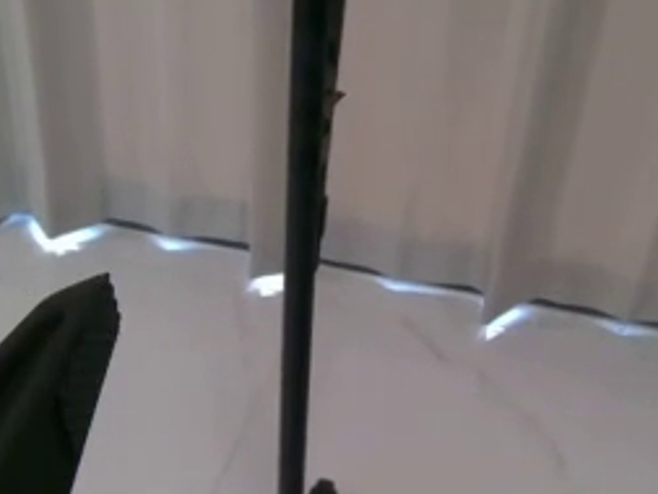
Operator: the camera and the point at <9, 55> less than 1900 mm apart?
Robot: Yes
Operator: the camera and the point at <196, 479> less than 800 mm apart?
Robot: No
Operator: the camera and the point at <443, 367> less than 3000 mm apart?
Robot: Yes
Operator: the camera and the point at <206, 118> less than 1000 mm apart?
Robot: No
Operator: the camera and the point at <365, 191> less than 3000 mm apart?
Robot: Yes
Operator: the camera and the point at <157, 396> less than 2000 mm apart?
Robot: Yes
